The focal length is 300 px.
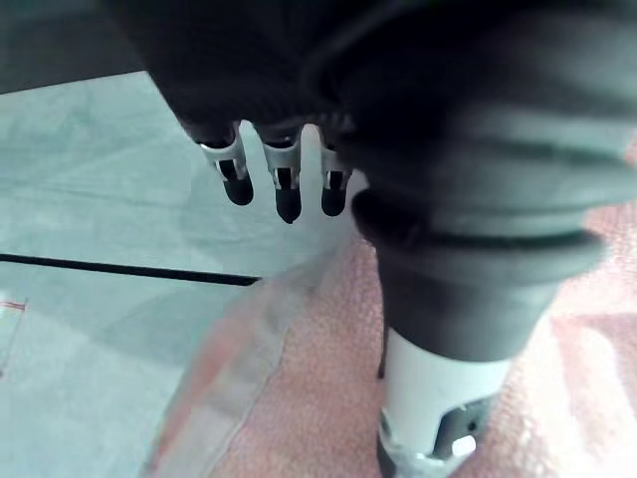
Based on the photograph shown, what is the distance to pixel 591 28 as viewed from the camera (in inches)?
1.75

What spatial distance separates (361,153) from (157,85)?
2.37 inches

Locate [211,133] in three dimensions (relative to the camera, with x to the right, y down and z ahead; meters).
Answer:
(-0.039, -0.039, 0.103)

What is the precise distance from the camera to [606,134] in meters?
0.06

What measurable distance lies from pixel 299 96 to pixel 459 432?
10.1 centimetres

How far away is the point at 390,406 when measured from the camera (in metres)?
0.09

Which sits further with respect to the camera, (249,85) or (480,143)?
(249,85)

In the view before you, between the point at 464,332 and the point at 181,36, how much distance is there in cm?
9.6

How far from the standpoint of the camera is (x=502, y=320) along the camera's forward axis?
0.07 metres

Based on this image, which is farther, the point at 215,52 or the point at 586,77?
the point at 215,52

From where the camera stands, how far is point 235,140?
5.25 inches

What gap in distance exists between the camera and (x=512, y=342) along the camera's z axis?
0.236 ft

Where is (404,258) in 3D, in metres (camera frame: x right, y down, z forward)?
(0.018, 0.002, 0.070)

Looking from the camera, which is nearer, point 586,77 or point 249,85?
point 586,77

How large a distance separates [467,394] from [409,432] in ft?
0.08

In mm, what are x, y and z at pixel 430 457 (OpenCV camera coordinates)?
(32, 63, 92)

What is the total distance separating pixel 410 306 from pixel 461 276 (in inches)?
0.60

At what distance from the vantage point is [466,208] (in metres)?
0.06

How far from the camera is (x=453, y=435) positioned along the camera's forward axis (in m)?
0.09

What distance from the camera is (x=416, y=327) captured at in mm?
76
